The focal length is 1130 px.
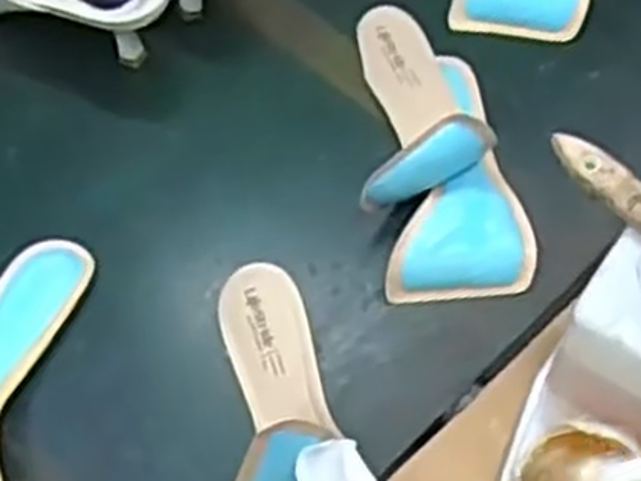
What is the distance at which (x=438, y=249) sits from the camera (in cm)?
68.1

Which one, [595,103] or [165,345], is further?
[595,103]

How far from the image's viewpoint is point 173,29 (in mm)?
819

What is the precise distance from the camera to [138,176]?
30.10 inches

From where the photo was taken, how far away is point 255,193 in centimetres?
75.1

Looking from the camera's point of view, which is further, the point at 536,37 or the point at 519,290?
the point at 536,37

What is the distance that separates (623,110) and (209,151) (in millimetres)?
283

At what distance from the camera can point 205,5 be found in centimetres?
82.3

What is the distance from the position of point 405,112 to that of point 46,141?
24.0 cm

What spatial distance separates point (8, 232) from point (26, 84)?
11.8 cm

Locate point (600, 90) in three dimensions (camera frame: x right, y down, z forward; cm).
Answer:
(19.4, -10.4, 77.3)

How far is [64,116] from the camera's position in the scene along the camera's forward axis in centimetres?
78.8

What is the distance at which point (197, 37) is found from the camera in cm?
81.7

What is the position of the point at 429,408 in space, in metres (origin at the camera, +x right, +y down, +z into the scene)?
(0.064, 0.099, 0.659)

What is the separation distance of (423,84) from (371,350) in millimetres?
196

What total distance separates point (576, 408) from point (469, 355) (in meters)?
0.102

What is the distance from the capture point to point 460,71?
2.544ft

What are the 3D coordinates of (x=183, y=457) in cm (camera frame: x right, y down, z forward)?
(-7.8, 12.4, 65.2)

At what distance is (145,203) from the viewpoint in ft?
2.469

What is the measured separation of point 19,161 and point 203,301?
0.548ft
